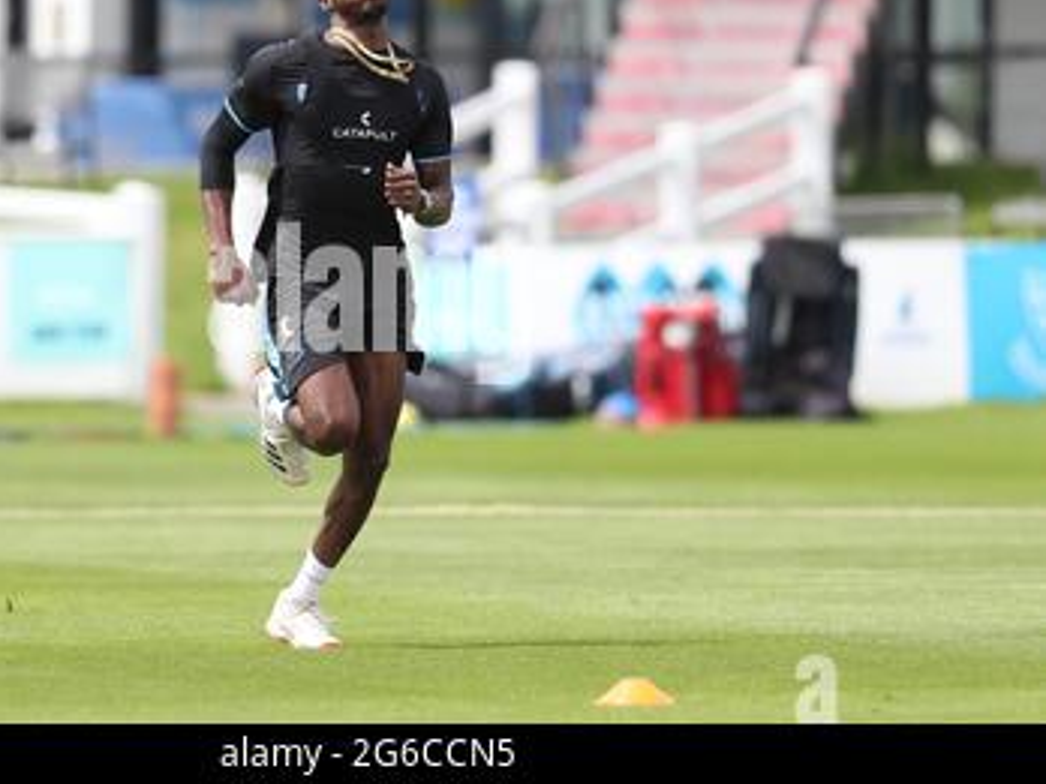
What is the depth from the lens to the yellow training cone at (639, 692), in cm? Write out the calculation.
Edge pixels: (596, 699), (674, 699)
True span across the view ~ 22.1 cm
Apparent span = 674 - 596 = 78 px
Focal length ~ 4440 px
Distance from the camera = focal length * true span / apparent span = 4440 * 22.1 / 78 = 1258.0 cm
